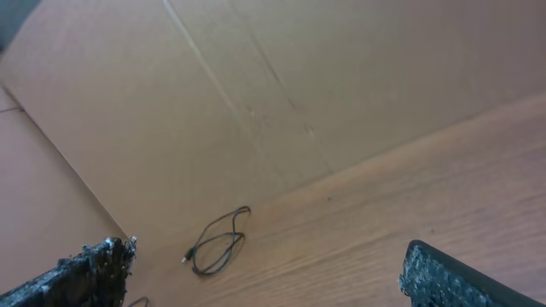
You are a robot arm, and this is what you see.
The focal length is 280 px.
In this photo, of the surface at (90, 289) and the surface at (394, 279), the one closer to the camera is the surface at (90, 289).
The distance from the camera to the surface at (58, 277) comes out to 6 cm.
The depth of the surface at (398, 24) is 50 cm.
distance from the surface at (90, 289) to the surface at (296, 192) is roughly 63 cm
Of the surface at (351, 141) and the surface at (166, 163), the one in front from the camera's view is the surface at (351, 141).
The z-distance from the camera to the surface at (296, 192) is 69 cm.
